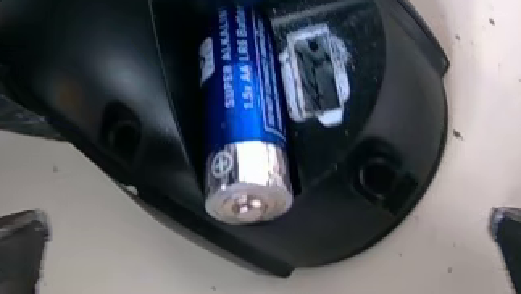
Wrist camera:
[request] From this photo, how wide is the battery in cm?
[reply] around 1.4 centimeters
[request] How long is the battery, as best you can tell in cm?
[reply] around 4.0 centimeters
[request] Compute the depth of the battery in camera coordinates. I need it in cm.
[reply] around 10.9 centimeters
